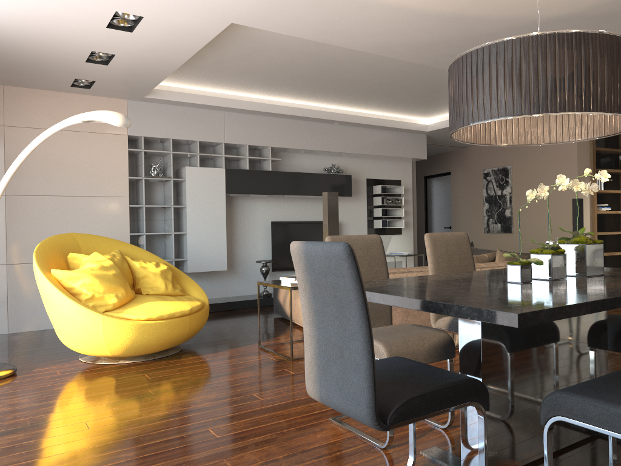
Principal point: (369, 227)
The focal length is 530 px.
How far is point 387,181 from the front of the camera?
870 cm

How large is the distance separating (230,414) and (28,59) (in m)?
3.67

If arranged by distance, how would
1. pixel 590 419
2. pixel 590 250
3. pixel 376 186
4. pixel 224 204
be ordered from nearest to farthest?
pixel 590 419, pixel 590 250, pixel 224 204, pixel 376 186

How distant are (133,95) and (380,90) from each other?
2836mm

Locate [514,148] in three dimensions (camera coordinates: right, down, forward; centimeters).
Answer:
(247, -134, 907)

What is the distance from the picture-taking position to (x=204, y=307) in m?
4.69

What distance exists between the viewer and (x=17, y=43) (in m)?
4.19

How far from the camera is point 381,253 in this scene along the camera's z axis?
2978 millimetres

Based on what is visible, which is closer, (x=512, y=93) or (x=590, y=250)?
(x=512, y=93)

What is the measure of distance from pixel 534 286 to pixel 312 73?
4.34 meters

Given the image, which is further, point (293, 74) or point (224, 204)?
point (224, 204)

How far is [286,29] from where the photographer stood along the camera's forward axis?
4000 mm

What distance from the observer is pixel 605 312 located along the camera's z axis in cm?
257

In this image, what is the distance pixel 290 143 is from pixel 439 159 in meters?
4.58

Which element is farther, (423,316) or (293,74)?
(293,74)

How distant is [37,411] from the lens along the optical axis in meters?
3.01

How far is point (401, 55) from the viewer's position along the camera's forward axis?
4.66 meters

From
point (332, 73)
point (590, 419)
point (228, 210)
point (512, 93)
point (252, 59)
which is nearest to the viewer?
point (590, 419)

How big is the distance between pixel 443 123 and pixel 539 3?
14.9 ft

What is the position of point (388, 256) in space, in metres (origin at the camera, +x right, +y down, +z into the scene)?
(0.30, 0.45, 8.28)

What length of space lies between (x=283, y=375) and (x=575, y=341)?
2.03m

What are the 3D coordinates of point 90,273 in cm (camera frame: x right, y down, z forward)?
(-207, 34, 397)

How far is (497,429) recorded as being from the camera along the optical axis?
211 centimetres
